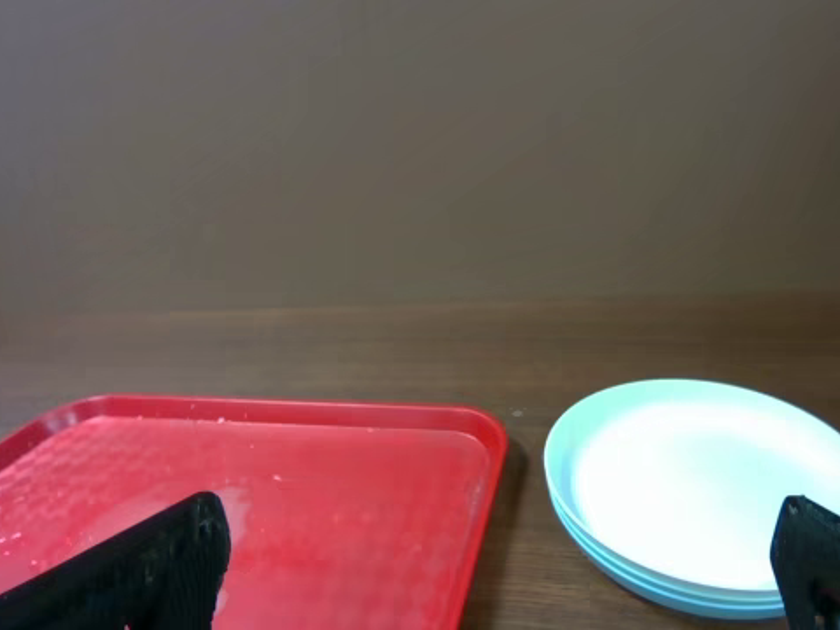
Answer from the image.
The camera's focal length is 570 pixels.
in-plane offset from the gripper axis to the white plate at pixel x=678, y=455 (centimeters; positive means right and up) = 11.4, -16.7
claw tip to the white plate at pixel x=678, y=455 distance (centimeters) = 30.3
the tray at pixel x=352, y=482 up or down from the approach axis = down
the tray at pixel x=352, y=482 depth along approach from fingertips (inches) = 9.0
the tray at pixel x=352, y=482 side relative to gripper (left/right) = left
